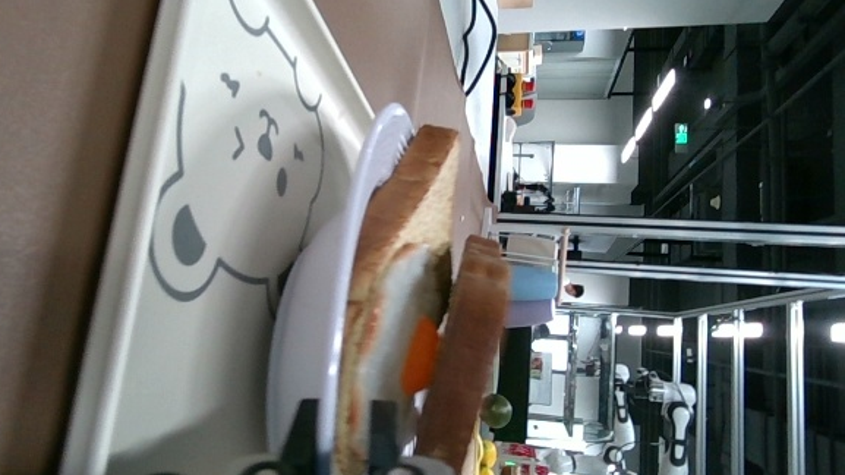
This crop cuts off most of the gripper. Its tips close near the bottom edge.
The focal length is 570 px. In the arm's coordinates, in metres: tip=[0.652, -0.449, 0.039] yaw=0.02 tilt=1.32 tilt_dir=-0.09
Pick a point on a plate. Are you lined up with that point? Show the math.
Plate: pixel (254, 118)
Going straight down, the gripper lands at: (223, 436)
Error right in the image ≈ 0.031 m
Error up in the image ≈ 0.095 m
Image right, in the arm's axes = (cos(yaw), sin(yaw)) = (cos(0.02), sin(0.02)) = (1.000, 0.020)
Image up, in the arm's axes = (-sin(yaw), cos(yaw)) = (-0.020, 1.000)
Move = error right * image right + error up * image up = 0.031 * (1.000, 0.020) + 0.095 * (-0.020, 1.000) = (0.029, 0.096) m
New position = tip + move = (0.652, -0.449) + (0.029, 0.096) = (0.681, -0.353) m
Length of the move = sqrt(0.029^2 + 0.096^2) = 0.100 m
Lined up (within 0.02 m)? 0.100 >= 0.02, so no
